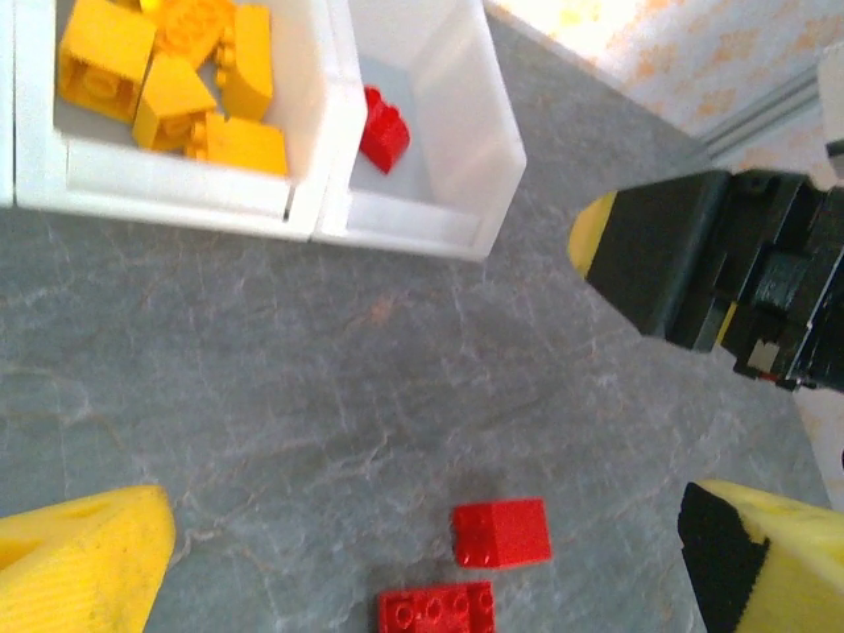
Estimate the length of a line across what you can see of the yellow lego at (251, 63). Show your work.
Physical span ≈ 2.7 cm
Edge pixels: (218, 63), (271, 63)
Span in pixels = 271 - 218 = 53 px
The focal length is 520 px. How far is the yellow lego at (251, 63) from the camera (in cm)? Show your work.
Depth = focal length * physical span / span in pixels = 520 * 2.7 / 53 = 26.5 cm
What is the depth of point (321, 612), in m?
0.230
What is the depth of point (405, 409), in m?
0.293
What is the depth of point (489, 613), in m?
0.255
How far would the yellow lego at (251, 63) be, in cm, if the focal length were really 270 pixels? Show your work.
Depth = focal length * physical span / span in pixels = 270 * 2.7 / 53 = 13.8 cm
